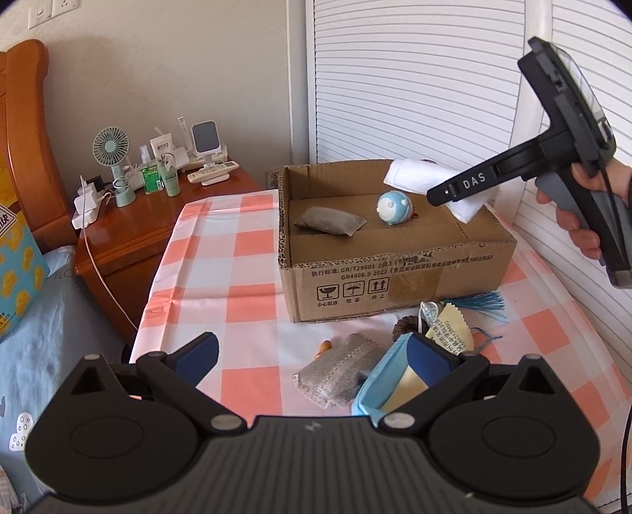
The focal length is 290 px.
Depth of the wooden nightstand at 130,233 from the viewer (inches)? I'd say 21.4 inches.
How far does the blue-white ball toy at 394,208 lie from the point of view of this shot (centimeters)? Somewhere near 37.4 centimeters.
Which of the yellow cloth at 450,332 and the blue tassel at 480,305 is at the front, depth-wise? The yellow cloth is in front.
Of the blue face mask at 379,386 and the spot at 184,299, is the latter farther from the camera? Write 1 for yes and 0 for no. 1
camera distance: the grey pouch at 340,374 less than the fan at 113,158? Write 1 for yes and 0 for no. 1
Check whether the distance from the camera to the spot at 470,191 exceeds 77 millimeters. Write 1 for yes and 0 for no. 1
